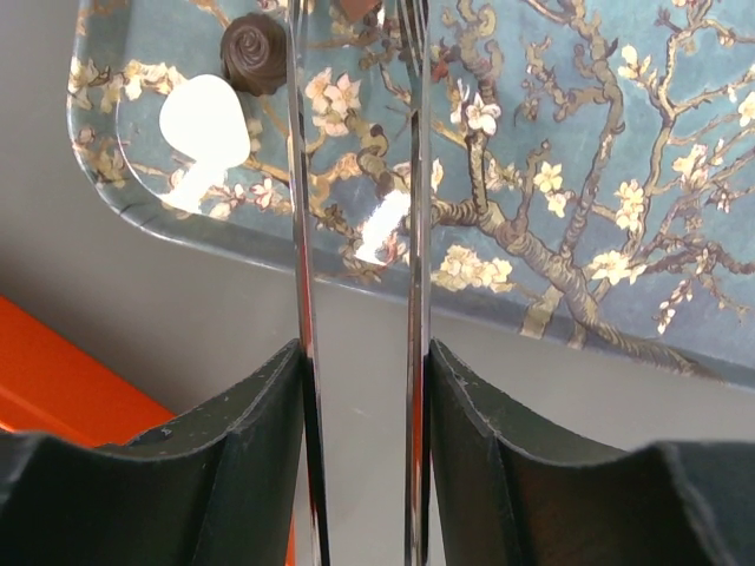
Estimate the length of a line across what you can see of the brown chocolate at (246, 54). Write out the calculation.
True size ≈ 2.4 cm
Edges: (221, 54), (286, 54)
Size in the image = 286 - 221 = 65 px
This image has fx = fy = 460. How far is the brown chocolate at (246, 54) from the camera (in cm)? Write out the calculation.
Distance = focal length * true size / size in the image = 460 * 2.4 / 65 = 17.0 cm
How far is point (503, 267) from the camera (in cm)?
23.8
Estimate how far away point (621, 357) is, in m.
0.26
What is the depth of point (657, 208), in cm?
24.3
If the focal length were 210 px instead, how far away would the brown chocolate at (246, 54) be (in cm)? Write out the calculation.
Distance = focal length * true size / size in the image = 210 * 2.4 / 65 = 7.8 cm
